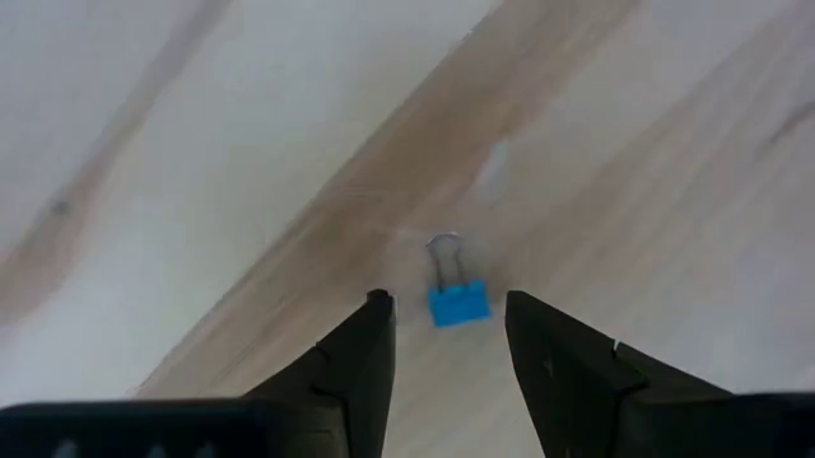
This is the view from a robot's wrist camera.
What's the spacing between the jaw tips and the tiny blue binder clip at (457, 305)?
Looks like 4mm.
